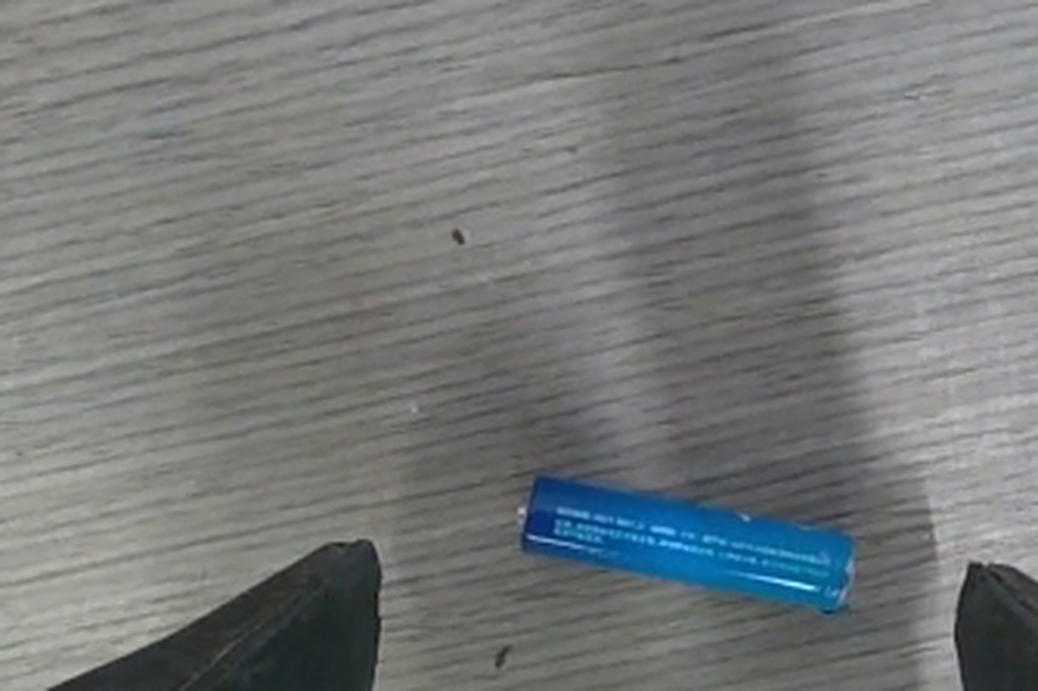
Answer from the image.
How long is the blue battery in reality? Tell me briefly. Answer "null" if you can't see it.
4.3 cm or so.
